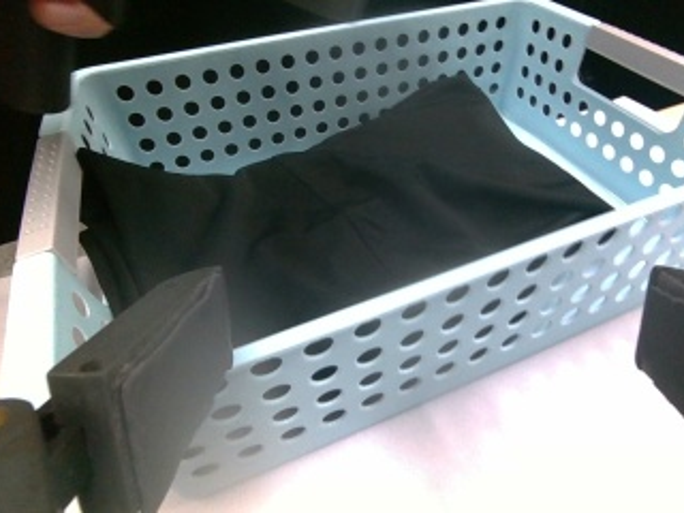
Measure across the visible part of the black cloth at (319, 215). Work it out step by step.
True size ~ 22.9 cm
Edges: (92, 260), (560, 169)
Size in the image = sqrt((560 - 92)**2 + (260 - 169)**2) = 477 px
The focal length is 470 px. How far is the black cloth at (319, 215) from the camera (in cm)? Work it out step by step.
Depth = focal length * true size / size in the image = 470 * 22.9 / 477 = 22.6 cm
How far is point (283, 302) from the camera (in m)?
0.206
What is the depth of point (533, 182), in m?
0.250
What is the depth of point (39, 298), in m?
0.129
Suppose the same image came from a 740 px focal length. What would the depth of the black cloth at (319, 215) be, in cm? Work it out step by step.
Depth = focal length * true size / size in the image = 740 * 22.9 / 477 = 35.5 cm
